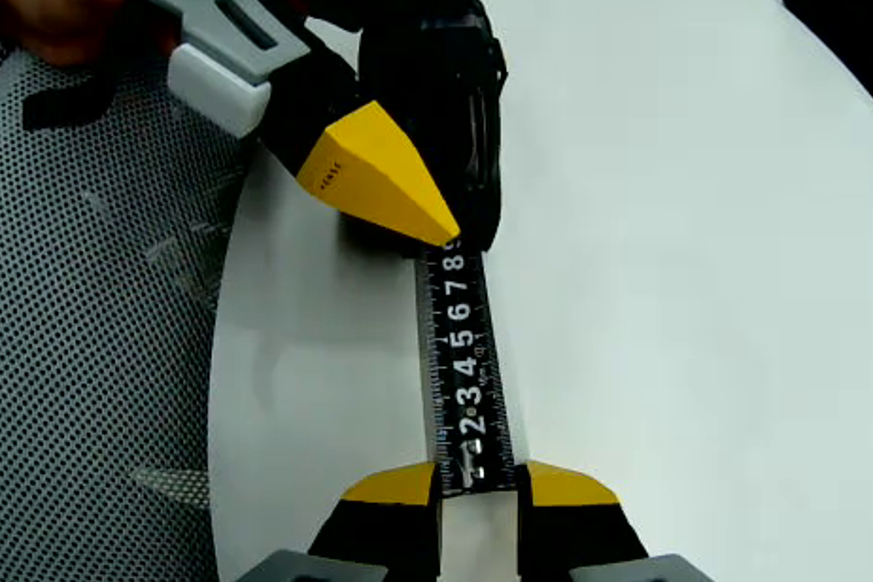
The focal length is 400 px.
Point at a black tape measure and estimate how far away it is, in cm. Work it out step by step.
Position in the image: (462, 378)
Edges: (424, 373), (497, 363)
Size in pixels = sqrt((497 - 424)^2 + (373 - 363)^2) = 74 px
Actual size: about 2.3 cm
Depth = focal length * actual size / size in pixels = 400 * 2.3 / 74 = 12.4 cm
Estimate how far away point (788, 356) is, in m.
0.135
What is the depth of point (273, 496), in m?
0.114
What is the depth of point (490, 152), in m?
0.124
